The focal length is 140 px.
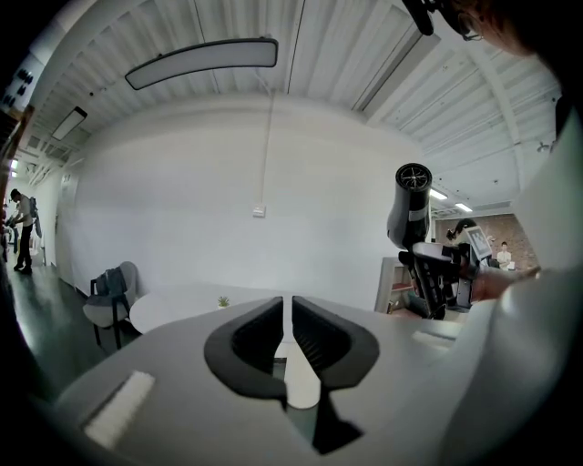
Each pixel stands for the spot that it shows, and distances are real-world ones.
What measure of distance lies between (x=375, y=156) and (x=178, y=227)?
188.2 centimetres

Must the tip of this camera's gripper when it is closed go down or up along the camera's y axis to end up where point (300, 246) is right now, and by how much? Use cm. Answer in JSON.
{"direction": "down", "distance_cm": 5.3}

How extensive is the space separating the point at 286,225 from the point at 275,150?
61.3 cm

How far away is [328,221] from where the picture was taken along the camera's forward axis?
104.2 centimetres

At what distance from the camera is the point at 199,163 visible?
92.3 cm

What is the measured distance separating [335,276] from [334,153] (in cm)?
104.4

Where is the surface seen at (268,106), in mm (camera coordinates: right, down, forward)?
(-205, -1180, 1008)

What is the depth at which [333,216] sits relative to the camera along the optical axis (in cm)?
104.9

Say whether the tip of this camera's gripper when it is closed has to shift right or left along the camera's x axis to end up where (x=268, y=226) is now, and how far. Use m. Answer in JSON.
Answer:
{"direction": "left", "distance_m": 0.167}

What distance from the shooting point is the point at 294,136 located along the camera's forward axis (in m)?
1.030

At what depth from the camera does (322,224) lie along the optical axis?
1.035 m

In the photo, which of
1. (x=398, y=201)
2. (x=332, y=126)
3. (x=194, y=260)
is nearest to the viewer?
(x=398, y=201)

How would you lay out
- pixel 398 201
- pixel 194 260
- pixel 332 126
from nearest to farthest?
pixel 398 201
pixel 194 260
pixel 332 126

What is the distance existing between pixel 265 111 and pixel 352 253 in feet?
4.849

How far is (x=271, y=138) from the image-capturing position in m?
1.003

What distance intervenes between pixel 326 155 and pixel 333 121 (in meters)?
0.437

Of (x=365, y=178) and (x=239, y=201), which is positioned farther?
(x=365, y=178)

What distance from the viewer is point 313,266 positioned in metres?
1.017

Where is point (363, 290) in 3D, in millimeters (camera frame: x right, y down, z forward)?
(639, 519, 1070)

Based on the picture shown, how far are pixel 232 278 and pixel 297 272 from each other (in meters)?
0.481

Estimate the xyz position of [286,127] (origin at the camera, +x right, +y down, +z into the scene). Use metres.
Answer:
(-0.032, -0.905, 1.023)

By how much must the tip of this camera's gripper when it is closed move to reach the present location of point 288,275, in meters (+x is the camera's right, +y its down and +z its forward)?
(-0.022, 0.269, 0.880)

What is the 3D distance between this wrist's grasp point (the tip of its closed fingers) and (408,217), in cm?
18.9

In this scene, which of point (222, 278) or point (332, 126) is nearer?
point (222, 278)

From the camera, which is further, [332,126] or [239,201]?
[332,126]

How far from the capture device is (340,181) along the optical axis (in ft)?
3.503

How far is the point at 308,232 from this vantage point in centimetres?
101.9
